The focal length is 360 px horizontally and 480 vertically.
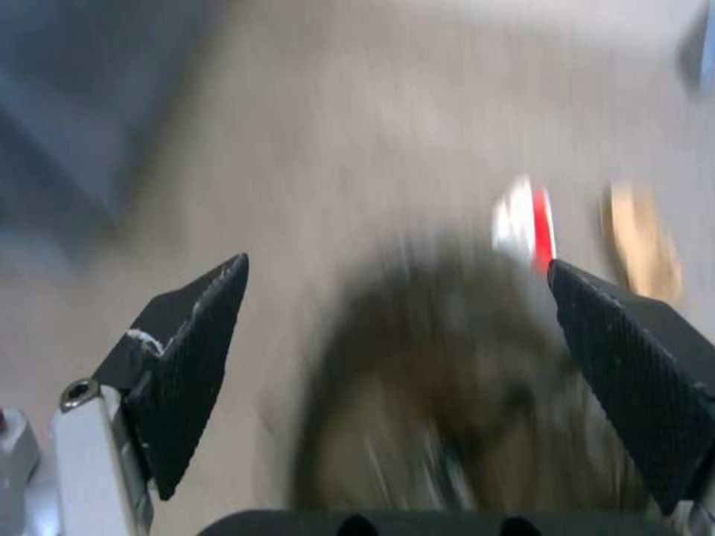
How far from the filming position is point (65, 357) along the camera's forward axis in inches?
17.39

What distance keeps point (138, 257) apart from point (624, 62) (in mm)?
1119

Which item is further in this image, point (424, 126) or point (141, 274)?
point (424, 126)

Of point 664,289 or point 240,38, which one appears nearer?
point 664,289

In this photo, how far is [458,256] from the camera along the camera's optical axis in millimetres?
583

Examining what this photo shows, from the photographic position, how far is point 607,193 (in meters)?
0.696

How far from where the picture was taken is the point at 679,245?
0.659 meters

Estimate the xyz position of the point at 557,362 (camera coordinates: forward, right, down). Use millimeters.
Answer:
(514, 278, 91)

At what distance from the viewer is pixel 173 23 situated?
1.827 ft

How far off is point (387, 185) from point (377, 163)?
0.139ft

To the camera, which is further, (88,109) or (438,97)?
(438,97)

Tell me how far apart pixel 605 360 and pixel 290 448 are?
393 millimetres

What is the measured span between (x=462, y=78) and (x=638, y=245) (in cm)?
41.4

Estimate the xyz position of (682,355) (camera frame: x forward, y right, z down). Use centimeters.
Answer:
(7.6, 6.7, 1.2)

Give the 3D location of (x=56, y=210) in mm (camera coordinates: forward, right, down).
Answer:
(413, -343, -56)

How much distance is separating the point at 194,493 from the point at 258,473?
0.068m

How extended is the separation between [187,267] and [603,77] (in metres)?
0.965

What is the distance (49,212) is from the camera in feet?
1.335

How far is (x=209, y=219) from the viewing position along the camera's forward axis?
0.552 metres

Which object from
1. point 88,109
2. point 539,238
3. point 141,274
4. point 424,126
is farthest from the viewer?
point 424,126

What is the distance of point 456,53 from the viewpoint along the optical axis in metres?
0.829

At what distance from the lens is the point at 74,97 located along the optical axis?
0.381m

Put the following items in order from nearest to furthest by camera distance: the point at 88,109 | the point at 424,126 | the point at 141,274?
the point at 88,109 < the point at 141,274 < the point at 424,126
